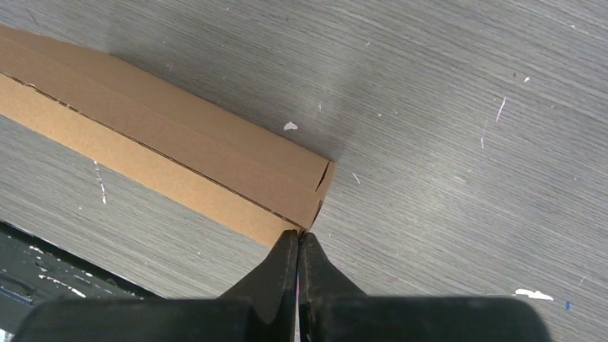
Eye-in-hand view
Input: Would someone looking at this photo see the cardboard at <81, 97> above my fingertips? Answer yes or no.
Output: yes
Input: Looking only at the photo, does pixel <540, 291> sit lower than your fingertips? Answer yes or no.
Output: yes
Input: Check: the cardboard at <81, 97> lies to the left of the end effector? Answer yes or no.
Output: yes
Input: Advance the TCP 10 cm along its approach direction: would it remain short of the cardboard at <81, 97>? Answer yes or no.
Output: no
